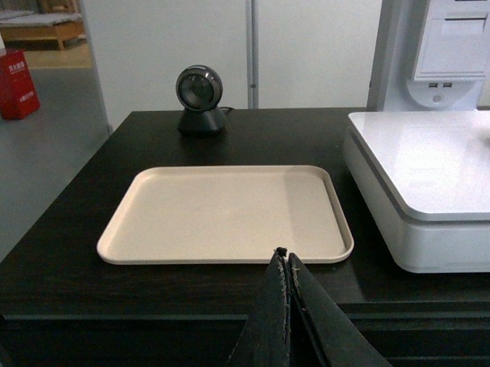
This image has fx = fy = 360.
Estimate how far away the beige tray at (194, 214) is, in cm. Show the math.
Real size: about 30.2 cm
Opposite edges: (113, 215), (343, 214)
Size in the image = sqrt((343 - 113)^2 + (215 - 214)^2) = 230 px
Depth = focal length * real size / size in the image = 360 * 30.2 / 230 = 47.3 cm
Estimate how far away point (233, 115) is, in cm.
83.7
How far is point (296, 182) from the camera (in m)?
0.560
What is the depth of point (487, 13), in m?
0.540
